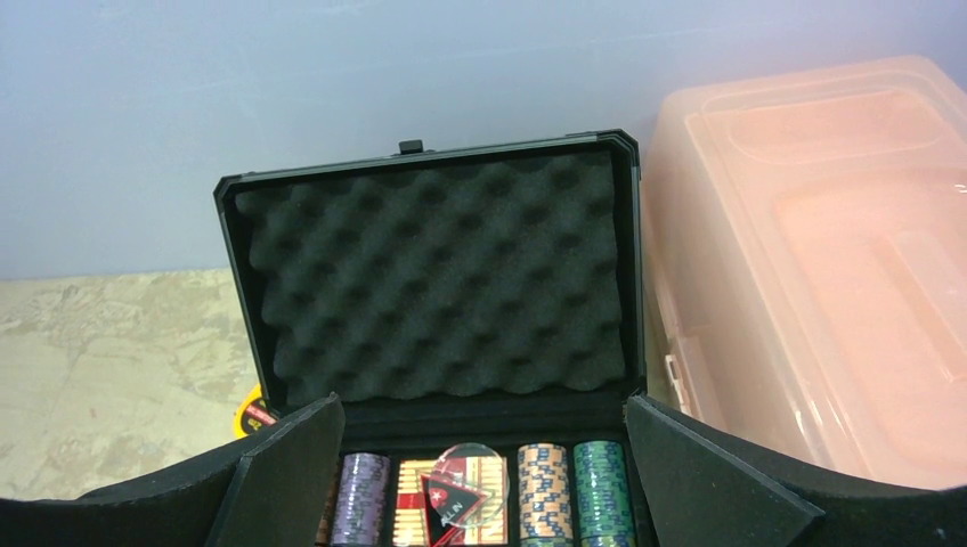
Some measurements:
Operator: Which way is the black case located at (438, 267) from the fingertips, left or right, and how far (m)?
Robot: Estimate: 0.037 m left.
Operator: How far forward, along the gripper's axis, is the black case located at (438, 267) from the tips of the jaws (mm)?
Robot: 215 mm ahead.
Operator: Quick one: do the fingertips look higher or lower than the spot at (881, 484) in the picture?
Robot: The fingertips are higher in the picture.
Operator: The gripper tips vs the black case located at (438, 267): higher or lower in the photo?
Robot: In the photo, the gripper tips appear lower than the black case located at (438, 267).
